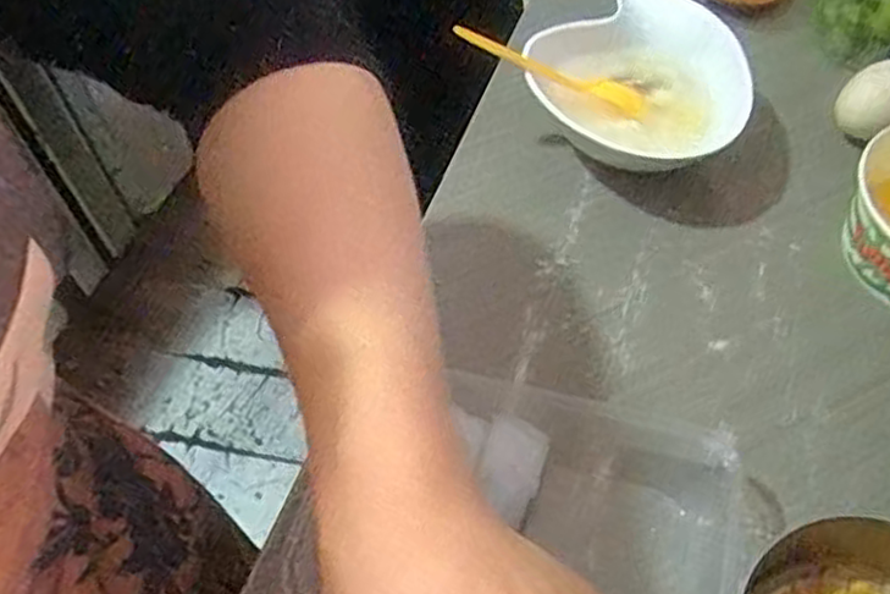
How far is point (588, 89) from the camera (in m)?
0.45
